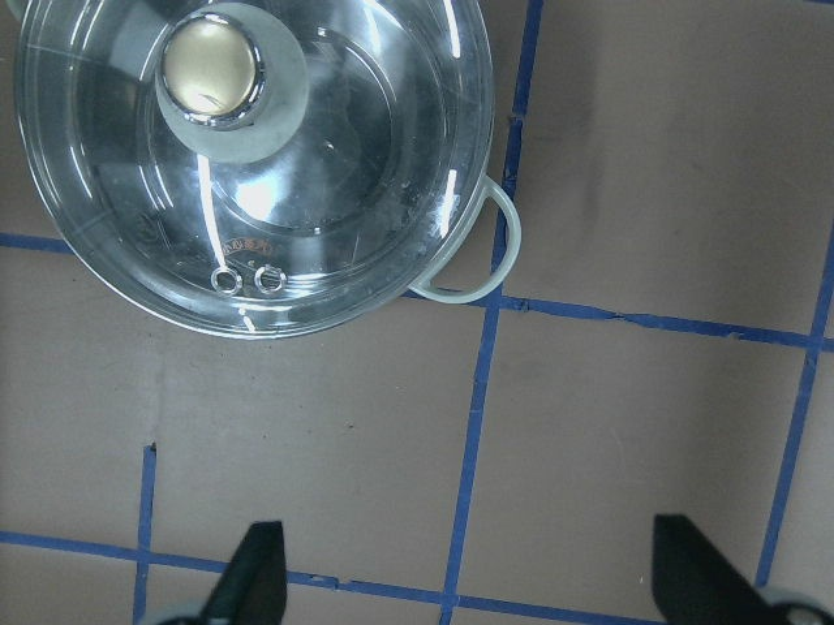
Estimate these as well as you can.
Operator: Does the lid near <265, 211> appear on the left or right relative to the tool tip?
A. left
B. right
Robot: A
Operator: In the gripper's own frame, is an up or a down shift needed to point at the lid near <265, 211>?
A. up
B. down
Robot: A
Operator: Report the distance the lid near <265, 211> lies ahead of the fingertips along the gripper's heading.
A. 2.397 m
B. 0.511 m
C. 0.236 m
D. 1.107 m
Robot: C
